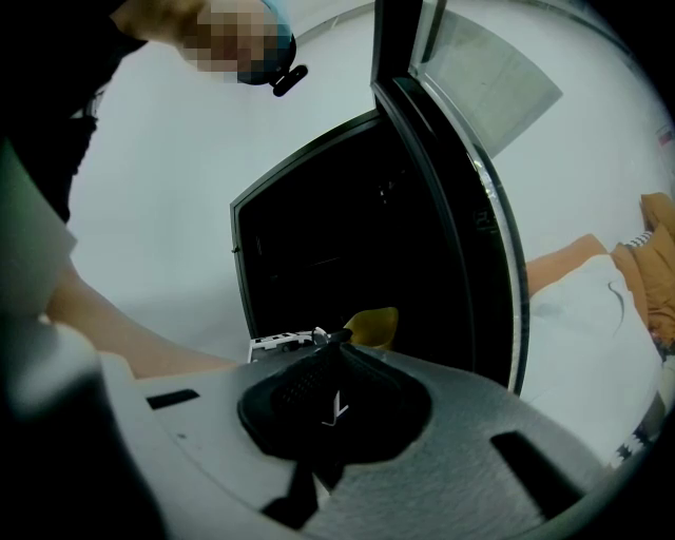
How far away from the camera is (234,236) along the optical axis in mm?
292

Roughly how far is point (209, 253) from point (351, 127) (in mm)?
625

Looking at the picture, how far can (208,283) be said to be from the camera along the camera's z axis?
0.49m

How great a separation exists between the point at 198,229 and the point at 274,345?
592mm

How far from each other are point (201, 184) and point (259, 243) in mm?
541

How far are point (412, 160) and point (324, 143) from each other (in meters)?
0.15

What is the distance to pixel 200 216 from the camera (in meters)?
0.49

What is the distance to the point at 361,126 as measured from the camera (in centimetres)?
17.2

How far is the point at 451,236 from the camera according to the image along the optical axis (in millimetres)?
97

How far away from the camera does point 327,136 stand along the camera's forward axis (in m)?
0.20

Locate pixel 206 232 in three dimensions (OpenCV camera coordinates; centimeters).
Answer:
(-51.5, -13.2, 50.8)

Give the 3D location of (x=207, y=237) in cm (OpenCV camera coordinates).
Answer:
(-50.9, -11.1, 51.0)

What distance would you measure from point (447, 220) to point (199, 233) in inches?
28.49

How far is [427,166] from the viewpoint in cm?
9.9

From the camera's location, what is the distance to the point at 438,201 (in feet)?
0.33

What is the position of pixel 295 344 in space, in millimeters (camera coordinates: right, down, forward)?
(-57, 103, 195)

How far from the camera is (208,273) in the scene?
0.49 metres
